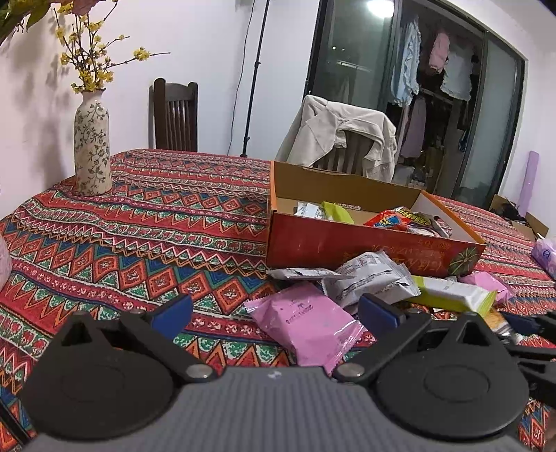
Estimate depth: the beige jacket at (342, 136).
Answer: 1.20 metres
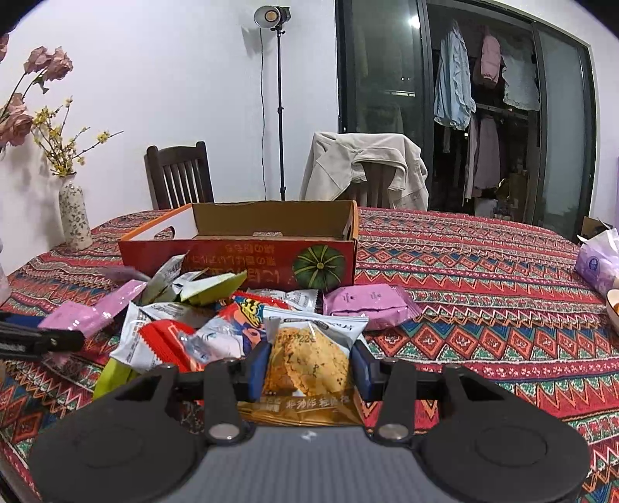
Estimate depth: the cookie packet at (310, 356).
Answer: 0.12 metres
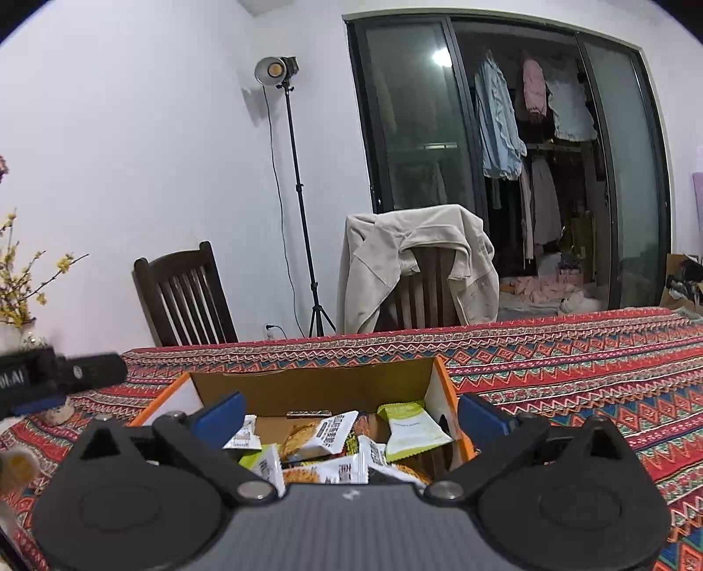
Estimate depth: the spot at pixel (463, 301).
Answer: 1.11 metres
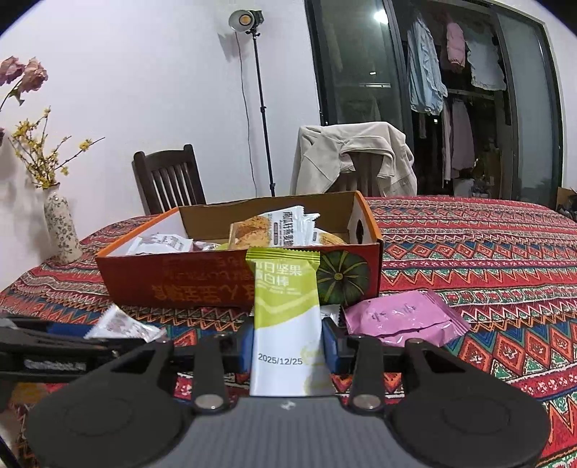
Estimate depth: the green bar at (285, 313).
Answer: 0.14 metres
